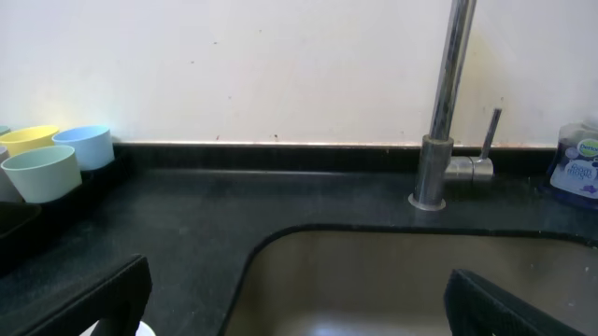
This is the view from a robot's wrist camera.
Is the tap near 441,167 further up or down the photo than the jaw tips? up
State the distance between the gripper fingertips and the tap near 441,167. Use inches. about 13.2 in
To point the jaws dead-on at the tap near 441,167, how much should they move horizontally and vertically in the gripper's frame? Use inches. right 6.8 in and down 3.9 in
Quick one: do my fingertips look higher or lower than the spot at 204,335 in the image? higher
